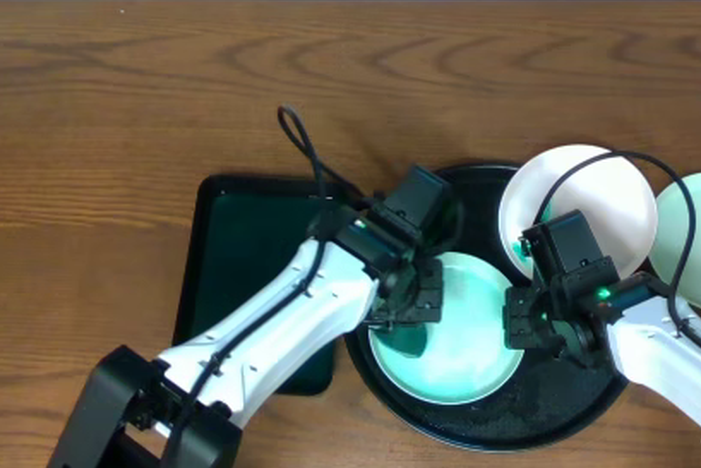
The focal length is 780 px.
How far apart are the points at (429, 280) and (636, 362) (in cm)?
23.1
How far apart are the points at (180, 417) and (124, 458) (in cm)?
4.4
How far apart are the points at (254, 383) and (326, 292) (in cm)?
9.8
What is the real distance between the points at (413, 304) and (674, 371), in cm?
27.4
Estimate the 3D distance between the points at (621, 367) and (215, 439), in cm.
35.0
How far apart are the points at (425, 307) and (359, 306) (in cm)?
20.3
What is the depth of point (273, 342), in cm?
49.8
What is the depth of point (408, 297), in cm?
73.0
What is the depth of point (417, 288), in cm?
75.4
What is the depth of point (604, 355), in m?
0.651
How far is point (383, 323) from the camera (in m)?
0.775
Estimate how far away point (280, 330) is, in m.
0.506
